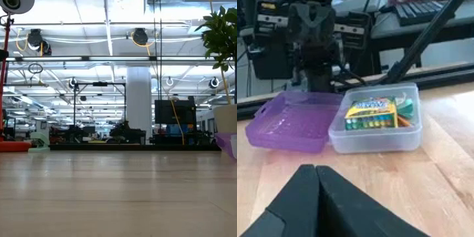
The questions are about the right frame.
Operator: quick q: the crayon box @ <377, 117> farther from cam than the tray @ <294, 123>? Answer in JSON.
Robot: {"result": false}
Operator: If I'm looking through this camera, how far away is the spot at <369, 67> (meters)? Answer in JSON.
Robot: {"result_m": 1.08}
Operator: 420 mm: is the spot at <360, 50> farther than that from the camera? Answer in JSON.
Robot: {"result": true}
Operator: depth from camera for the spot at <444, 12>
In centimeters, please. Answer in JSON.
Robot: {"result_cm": 76}
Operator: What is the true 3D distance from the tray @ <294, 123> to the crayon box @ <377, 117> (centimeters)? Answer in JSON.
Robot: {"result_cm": 17}
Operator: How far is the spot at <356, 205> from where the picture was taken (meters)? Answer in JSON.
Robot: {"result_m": 0.08}
